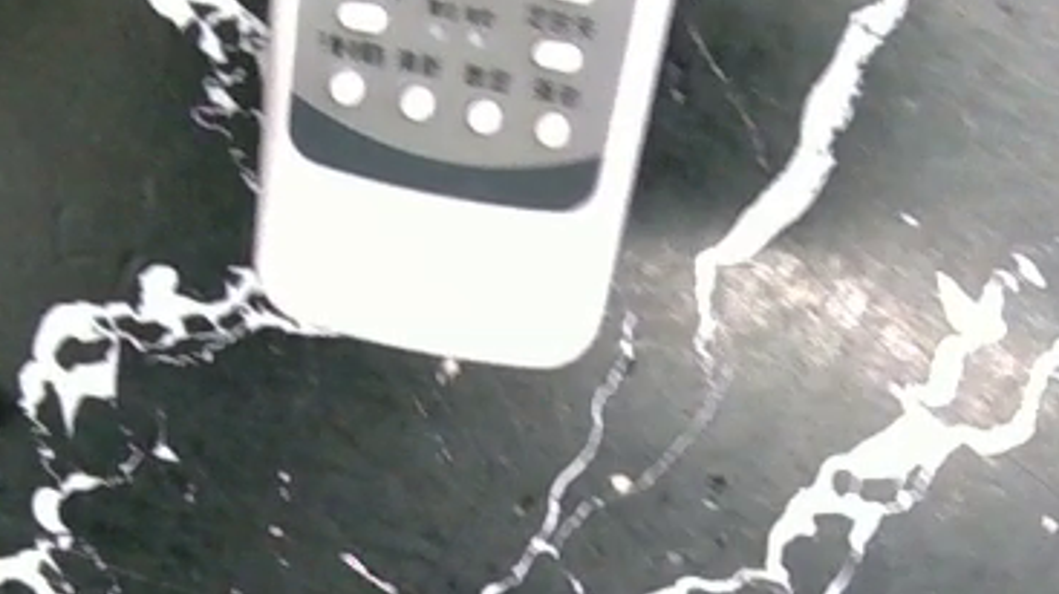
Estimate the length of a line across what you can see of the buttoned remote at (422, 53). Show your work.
True size: about 5.3 cm
Endpoints: (272, 40), (654, 75)
Size in the image = sqrt((654 - 272)^2 + (75 - 40)^2) = 384 px
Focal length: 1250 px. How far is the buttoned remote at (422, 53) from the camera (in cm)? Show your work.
Depth = focal length * true size / size in the image = 1250 * 5.3 / 384 = 17.3 cm
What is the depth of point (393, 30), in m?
0.168
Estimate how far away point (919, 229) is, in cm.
19.3
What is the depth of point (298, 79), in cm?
17.3
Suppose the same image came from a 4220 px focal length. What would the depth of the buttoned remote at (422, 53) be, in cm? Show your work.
Depth = focal length * true size / size in the image = 4220 * 5.3 / 384 = 58.2 cm
